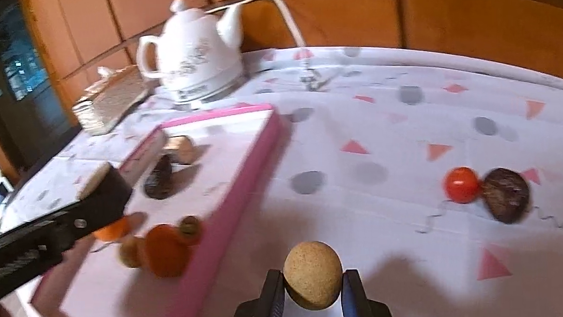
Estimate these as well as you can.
[request] To drag a selection box from the center of the small yellow fruit at column 311, row 263 to the center of the dark brown wrinkled fruit at column 504, row 189 in top-origin pixel coordinates, would the y displacement be negative or positive?
[reply] Negative.
[request] With only the camera's flash lighting them and equally reflective surfaces, which should I tell someone will look dimmer, the small yellow fruit at column 311, row 263 or the dark brown wrinkled fruit at column 504, row 189?
[reply] The dark brown wrinkled fruit.
[request] Stitching this image onto the right end of a panorama, would the dark brown wrinkled fruit at column 504, row 189 sit nearer the stitch line than the far edge?
[reply] No.
[request] If the cherry tomato at column 460, row 185 were shoved straight toward the small yellow fruit at column 311, row 263, which way would it slide in the camera's view, right or left?
[reply] Left.
[request] If a photographer sorted just the small yellow fruit at column 311, row 263 and the cherry tomato at column 460, row 185 into near and far layers, would the cherry tomato at column 460, row 185 go in the background or the foreground?
[reply] The background.
[request] If fog creeps into the image from the bottom edge, which of the small yellow fruit at column 311, row 263 or the cherry tomato at column 460, row 185 is swallowed first?
[reply] The small yellow fruit.
